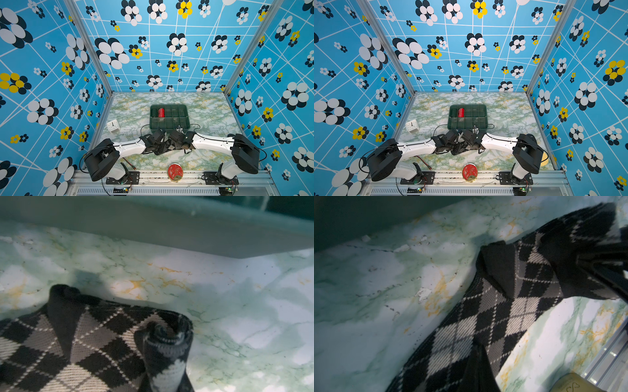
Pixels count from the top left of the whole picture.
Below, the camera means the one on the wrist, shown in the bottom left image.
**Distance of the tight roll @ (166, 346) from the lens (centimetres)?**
approx. 7.2 centimetres

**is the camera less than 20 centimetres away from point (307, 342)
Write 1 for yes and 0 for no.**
1

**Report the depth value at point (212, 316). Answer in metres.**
approx. 0.131 metres

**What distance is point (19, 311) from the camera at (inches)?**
approx. 4.9 inches

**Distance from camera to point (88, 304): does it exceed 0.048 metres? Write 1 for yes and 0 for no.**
1

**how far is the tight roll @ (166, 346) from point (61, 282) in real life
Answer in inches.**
approx. 4.0 inches

